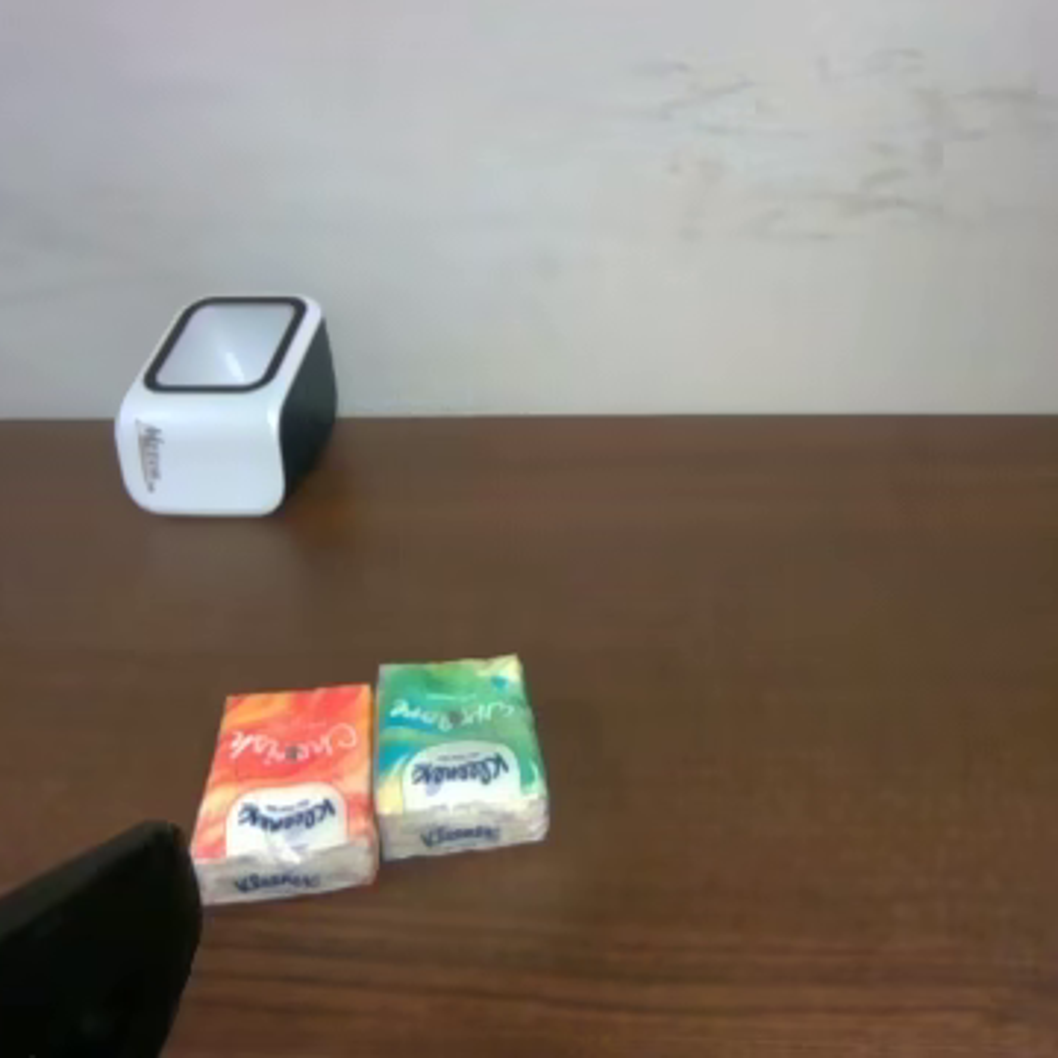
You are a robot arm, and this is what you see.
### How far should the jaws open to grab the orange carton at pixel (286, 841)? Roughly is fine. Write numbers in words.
Five centimetres

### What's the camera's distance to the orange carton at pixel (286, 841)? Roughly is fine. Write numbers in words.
Twenty-nine centimetres

